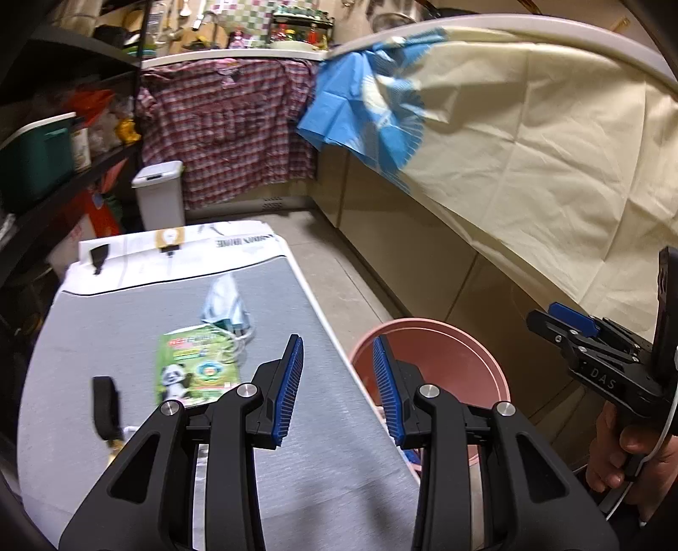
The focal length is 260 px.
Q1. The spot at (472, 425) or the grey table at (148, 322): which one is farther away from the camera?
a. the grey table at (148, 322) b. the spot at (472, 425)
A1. a

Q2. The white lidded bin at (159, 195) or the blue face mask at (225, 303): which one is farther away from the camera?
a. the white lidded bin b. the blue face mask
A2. a

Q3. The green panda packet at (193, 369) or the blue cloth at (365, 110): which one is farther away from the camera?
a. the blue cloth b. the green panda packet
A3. a

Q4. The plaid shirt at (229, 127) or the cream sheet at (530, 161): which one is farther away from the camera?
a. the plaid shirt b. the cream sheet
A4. a

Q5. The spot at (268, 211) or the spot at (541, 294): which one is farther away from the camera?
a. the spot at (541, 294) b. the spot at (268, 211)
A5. b

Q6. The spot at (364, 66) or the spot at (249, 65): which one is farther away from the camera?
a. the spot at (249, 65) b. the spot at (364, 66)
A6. a

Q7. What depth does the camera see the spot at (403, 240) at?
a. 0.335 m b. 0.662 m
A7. b

